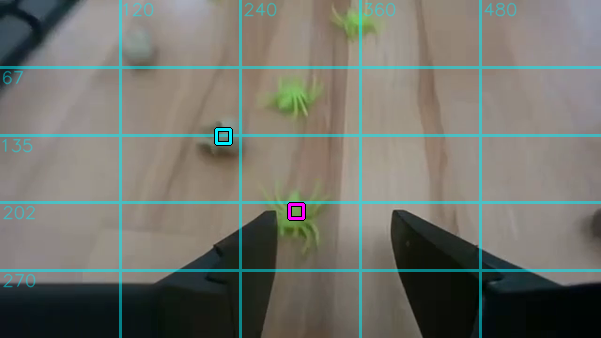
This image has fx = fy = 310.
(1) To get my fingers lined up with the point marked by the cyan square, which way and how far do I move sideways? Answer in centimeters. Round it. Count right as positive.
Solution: -4
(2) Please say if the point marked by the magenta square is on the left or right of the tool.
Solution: left
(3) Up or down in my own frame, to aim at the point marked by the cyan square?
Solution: up
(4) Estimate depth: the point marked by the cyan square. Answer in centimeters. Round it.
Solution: 13
